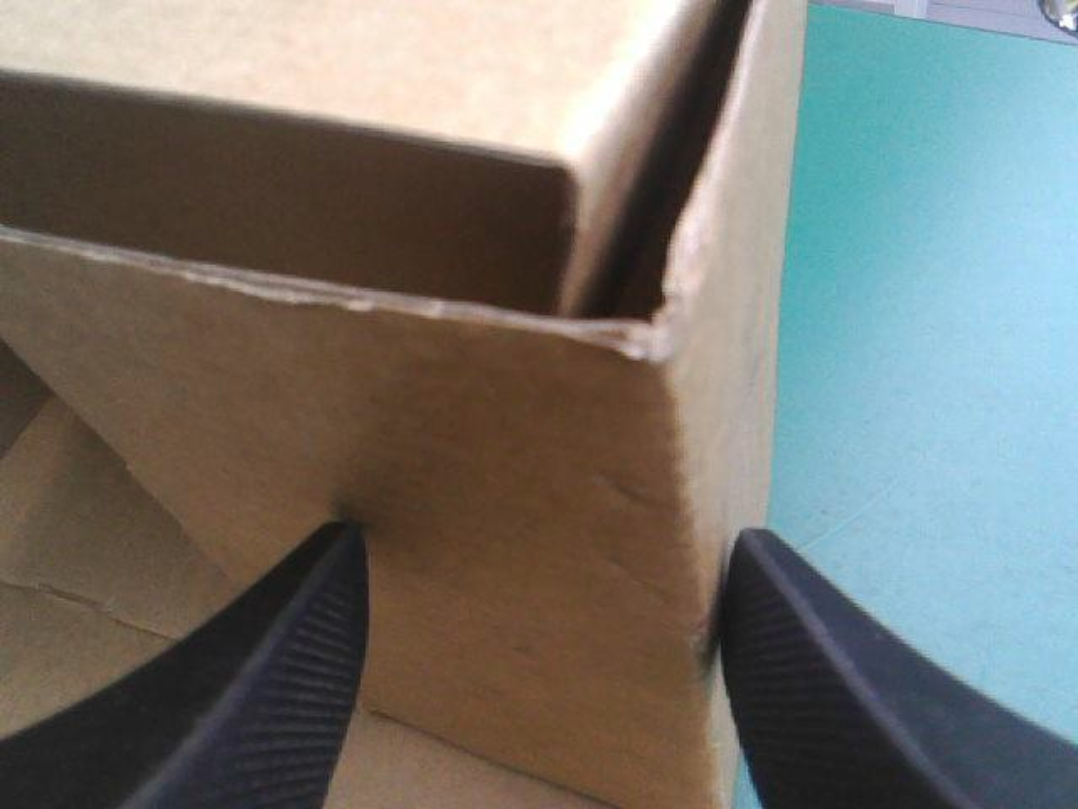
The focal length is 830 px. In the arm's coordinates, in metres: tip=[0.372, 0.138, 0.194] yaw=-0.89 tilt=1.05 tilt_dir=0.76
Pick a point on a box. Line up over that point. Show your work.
Box: pixel (536, 420)
Spot straight below the gripper: (546, 583)
Error right in the picture ≈ 0.004 m
Error up in the picture ≈ -0.005 m, ignoring height (the point only appears above the landing spot because of the viewpoint)
Picture right, in the arm's axes = (cos(yaw), sin(yaw)) = (cos(-0.89), sin(-0.89)) = (0.629, -0.777)
Picture up, in the arm's axes = (-sin(yaw), cos(yaw)) = (0.777, 0.629)
Move = error right × picture right + error up × picture up = 0.004 × (0.629, -0.777) + (-0.005) × (0.777, 0.629) = (-0.001, -0.006) m
Goal = tip + move = (0.372, 0.138) + (-0.001, -0.006) = (0.371, 0.132) m
Distance to move = √((-0.001)² + (-0.006)²) = 0.006 m
Lined up before moving (within 0.02 m)? 0.006 < 0.02, so yes
